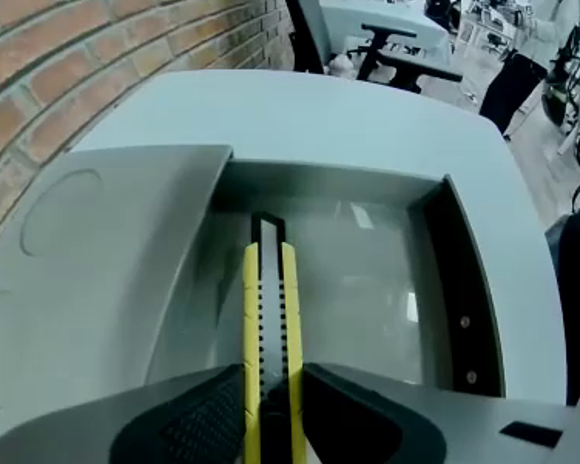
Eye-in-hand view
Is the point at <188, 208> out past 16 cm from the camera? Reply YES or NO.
NO
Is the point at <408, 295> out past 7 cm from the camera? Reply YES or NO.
YES
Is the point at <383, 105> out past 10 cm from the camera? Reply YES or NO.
YES
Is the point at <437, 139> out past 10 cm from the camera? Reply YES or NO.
YES
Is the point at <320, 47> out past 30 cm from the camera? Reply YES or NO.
YES
